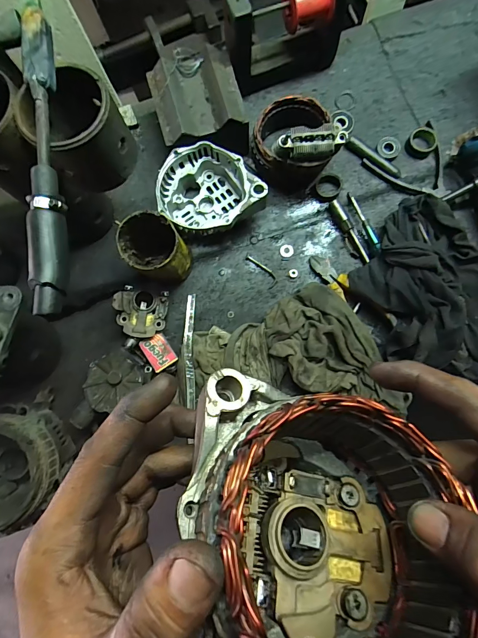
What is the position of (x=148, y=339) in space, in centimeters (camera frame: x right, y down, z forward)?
(-13.3, 3.0, 49.7)

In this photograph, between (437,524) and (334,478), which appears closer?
(437,524)

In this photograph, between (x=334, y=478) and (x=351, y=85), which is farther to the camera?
(x=351, y=85)

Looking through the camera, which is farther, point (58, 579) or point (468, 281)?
point (468, 281)

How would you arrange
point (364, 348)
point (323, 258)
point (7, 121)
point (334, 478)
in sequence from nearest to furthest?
point (334, 478), point (7, 121), point (364, 348), point (323, 258)

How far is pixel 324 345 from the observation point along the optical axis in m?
0.45

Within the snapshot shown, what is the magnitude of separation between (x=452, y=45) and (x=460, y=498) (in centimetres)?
72.9

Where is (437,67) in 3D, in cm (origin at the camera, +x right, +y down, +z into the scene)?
(33.1, -42.0, 56.0)

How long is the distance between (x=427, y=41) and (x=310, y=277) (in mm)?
453

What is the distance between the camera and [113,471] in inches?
6.02

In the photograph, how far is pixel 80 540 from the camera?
5.62 inches

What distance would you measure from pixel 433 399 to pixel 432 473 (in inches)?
1.37

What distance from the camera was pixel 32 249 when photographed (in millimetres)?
280

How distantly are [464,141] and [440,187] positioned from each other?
0.06 m

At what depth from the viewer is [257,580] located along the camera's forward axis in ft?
0.55

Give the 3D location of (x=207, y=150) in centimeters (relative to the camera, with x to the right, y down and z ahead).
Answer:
(-4.6, -24.6, 49.1)

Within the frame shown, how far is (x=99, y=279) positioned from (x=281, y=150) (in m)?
0.33

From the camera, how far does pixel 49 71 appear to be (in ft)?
0.97

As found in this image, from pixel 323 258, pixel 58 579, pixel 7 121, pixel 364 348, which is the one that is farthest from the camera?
pixel 323 258

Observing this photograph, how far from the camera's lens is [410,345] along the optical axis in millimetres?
427

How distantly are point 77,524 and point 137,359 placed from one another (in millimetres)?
368

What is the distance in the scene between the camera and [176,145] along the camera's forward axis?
0.47 m

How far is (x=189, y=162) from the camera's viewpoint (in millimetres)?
493
